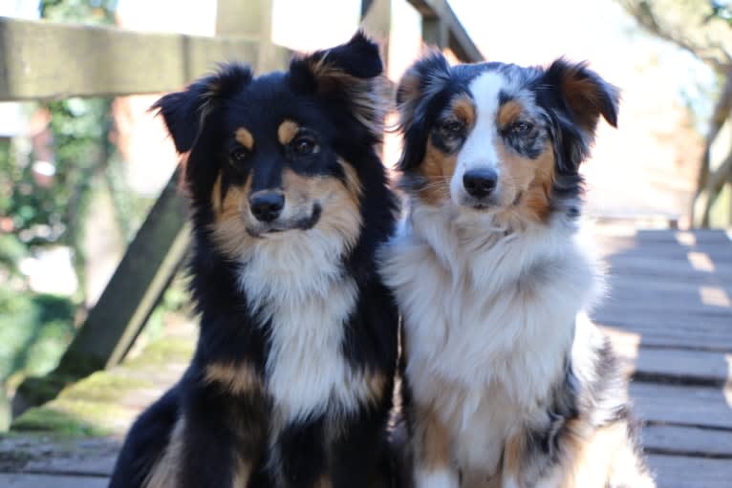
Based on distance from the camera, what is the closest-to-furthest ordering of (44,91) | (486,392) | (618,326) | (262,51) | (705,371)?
(44,91), (486,392), (262,51), (705,371), (618,326)

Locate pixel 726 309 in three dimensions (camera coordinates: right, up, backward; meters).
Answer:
(2.03, -0.37, -4.58)

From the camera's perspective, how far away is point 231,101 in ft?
7.93

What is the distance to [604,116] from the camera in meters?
2.47

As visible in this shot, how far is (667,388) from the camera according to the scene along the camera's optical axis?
3.48 meters

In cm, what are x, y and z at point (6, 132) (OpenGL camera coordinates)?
(-338, 105, -764)

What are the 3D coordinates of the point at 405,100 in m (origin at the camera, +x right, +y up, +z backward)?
(0.13, 0.47, -2.64)

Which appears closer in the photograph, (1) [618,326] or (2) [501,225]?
(2) [501,225]

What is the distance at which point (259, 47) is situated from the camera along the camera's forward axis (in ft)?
9.73

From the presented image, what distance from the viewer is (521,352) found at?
89.5 inches

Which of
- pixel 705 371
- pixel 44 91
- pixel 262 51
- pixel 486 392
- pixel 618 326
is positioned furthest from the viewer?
pixel 618 326

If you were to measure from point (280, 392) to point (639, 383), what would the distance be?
1955 millimetres

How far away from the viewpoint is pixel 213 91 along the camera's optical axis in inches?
94.8

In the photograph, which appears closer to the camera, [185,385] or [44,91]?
[44,91]

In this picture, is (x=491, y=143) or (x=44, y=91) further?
(x=491, y=143)

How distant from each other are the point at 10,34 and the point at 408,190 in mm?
1237

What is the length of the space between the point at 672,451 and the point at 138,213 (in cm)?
470

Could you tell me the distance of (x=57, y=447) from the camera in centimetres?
283

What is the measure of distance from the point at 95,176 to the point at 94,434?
3487 mm

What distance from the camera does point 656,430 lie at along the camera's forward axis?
9.89 ft

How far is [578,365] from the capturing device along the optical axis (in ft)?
7.77

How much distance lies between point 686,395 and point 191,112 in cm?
233

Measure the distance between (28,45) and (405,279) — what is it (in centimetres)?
121
